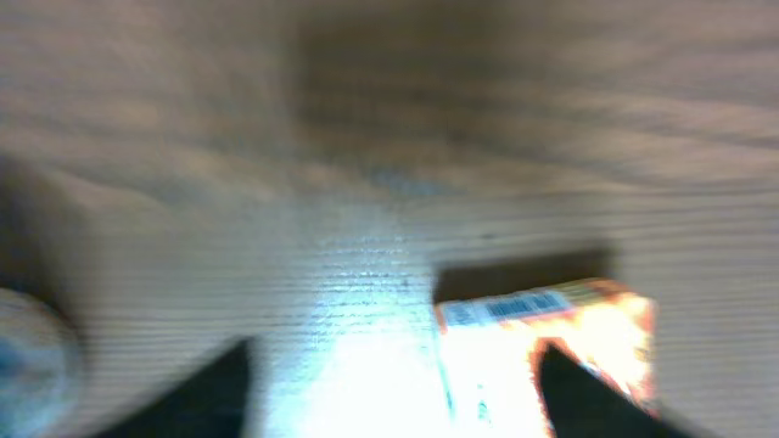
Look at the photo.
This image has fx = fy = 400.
Measure the gap from the fingertips to the packet @ <586, 315>. 77 millimetres.
